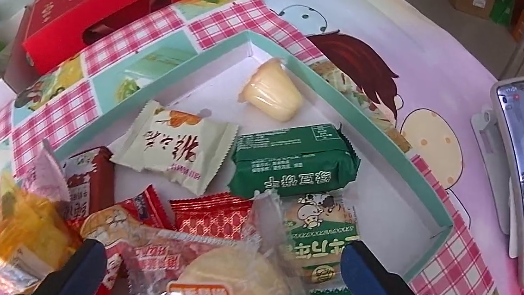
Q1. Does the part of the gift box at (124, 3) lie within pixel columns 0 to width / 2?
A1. yes

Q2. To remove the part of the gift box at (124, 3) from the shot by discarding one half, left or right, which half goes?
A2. left

